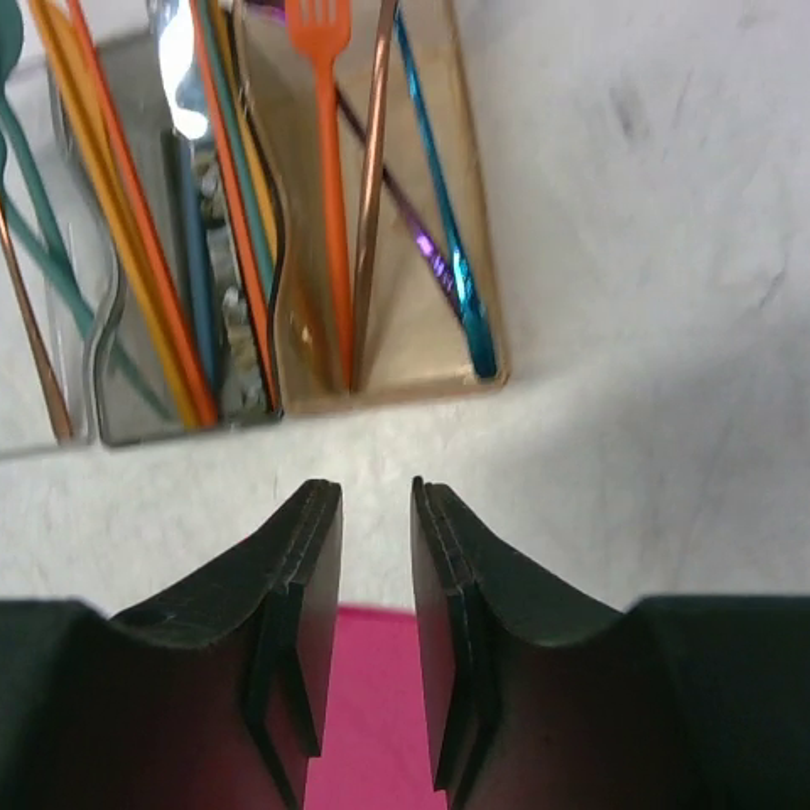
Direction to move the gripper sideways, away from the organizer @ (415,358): left.
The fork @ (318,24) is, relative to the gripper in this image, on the left.
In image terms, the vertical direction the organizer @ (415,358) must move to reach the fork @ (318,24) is up.
